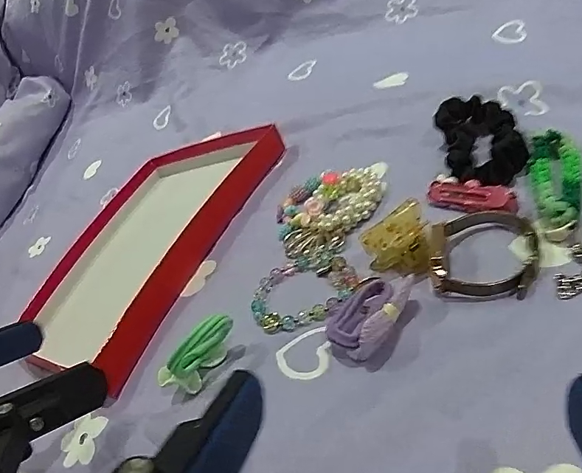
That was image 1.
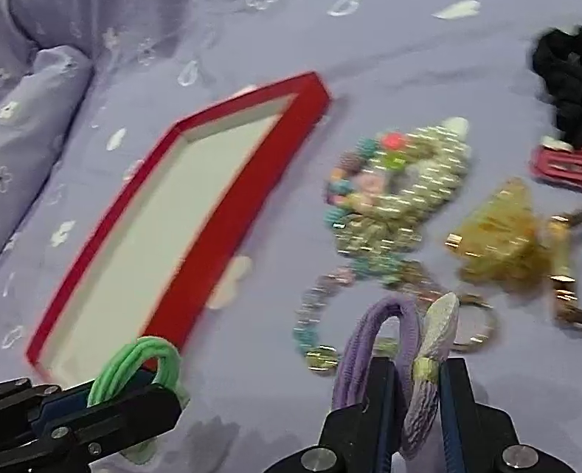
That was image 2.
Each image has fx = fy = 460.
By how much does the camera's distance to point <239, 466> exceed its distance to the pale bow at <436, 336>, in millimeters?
53 millimeters
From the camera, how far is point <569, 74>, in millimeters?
185 millimeters
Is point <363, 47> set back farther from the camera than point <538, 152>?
Yes
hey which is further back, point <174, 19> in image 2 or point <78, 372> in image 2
Point <174, 19> in image 2
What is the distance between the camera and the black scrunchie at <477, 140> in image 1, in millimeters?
298 millimeters
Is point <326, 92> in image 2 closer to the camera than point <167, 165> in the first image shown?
Yes
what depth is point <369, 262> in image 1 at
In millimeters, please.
271 millimeters
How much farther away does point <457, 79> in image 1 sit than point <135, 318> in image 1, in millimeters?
82 millimeters
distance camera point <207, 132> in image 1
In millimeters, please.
572 millimeters
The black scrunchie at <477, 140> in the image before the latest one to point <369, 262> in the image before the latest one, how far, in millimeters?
121 millimeters
